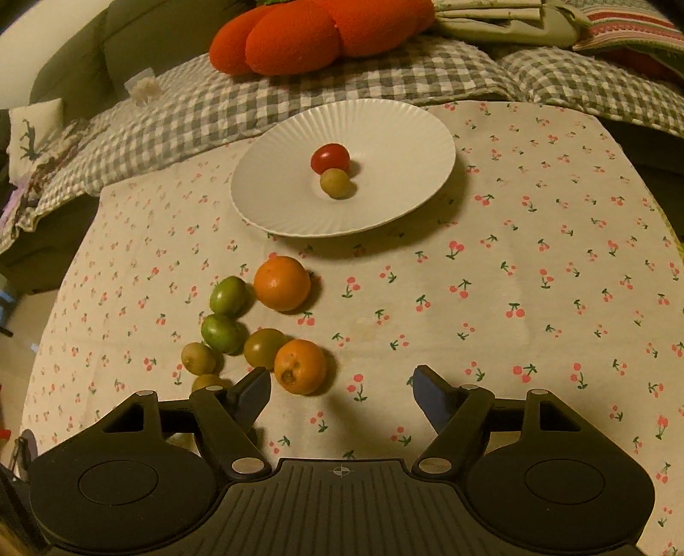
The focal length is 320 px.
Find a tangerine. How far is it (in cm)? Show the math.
Location: (300, 366)
Edges: (274, 360), (327, 374)
Apparent size = √((327 − 274)² + (374 − 360)²) = 55 px
Physical size ≈ 3.4 cm
Distance from the camera = focal length × physical size / apparent size = 320 × 3.4 / 55 = 19.8 cm
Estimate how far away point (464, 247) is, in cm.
23.3
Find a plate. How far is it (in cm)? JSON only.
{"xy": [385, 125], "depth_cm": 29.9}
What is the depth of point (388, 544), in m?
0.037
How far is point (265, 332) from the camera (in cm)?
21.2
